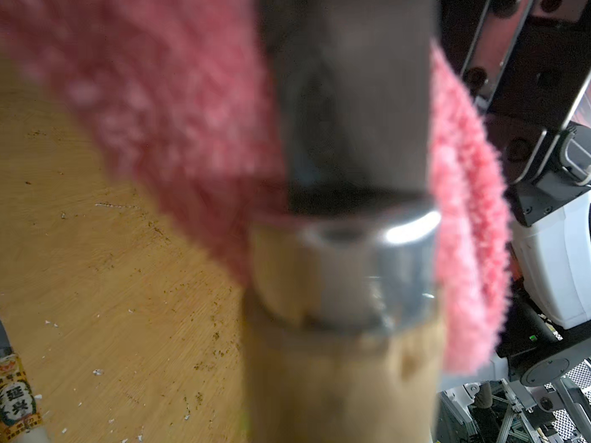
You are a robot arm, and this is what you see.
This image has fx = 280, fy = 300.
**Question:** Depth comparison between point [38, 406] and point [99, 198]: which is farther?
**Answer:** Point [99, 198]

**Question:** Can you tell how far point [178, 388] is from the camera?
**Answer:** 37.2 centimetres

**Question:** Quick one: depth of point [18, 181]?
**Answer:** 37.9 centimetres

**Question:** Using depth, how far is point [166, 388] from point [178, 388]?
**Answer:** 1.5 centimetres

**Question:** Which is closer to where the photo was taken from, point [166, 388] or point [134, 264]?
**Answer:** Point [166, 388]

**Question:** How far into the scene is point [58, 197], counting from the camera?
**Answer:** 40.3 centimetres

